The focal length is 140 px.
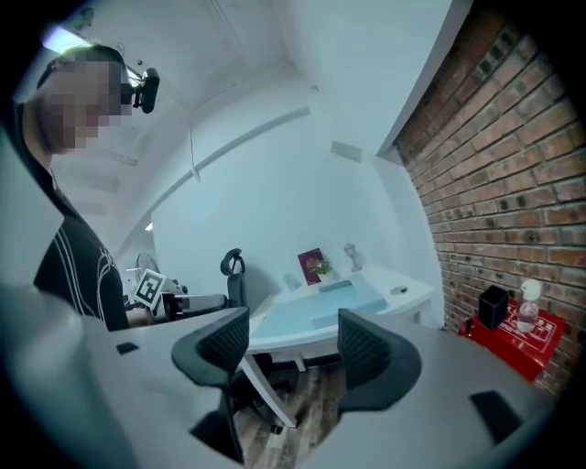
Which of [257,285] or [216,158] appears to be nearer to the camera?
[257,285]

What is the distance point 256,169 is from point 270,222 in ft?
1.52

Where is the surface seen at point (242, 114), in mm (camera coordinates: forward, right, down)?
(1044, -501, -1194)

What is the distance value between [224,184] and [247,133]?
0.51 m

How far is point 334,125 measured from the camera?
3.009ft

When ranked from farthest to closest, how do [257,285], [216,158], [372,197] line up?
[216,158]
[257,285]
[372,197]

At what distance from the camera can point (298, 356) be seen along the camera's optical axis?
2.984 feet

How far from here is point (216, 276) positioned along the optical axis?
1.09m

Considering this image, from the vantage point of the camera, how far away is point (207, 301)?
21.4 cm

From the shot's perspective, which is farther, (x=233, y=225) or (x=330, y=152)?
(x=233, y=225)

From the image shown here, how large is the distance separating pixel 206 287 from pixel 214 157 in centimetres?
123.9

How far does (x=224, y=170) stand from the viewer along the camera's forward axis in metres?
1.11

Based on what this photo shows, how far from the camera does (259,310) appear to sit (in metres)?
0.73

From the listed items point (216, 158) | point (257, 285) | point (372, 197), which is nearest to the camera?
point (372, 197)

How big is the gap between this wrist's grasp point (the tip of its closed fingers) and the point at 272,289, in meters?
0.97

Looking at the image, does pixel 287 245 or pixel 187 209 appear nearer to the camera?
pixel 287 245

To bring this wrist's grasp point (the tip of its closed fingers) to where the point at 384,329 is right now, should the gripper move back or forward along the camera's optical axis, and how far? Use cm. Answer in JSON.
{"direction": "back", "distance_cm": 5.4}

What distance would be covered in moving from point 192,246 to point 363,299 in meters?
1.42

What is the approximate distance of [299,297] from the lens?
75.4cm

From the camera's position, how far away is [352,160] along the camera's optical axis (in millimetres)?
917

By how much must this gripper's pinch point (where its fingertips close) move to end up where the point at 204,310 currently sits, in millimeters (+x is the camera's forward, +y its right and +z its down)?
(101, -154, 80)

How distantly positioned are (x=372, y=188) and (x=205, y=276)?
156.3 centimetres

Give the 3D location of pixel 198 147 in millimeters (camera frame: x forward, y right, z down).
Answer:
(1131, -1001, -947)

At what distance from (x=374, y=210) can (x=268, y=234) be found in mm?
783

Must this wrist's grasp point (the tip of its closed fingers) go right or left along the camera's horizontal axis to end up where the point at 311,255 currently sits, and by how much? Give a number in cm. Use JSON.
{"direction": "right", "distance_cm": 12.8}

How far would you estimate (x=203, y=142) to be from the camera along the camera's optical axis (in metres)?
1.12

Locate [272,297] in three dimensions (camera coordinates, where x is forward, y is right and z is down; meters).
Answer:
(0.918, -0.148, 0.423)
